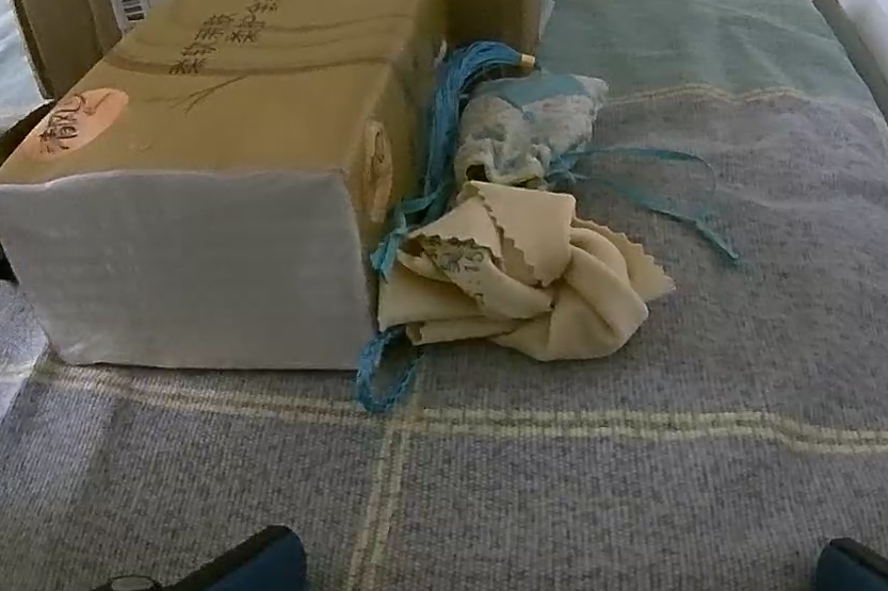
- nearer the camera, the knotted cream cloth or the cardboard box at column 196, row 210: the cardboard box
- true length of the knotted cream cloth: 7 cm
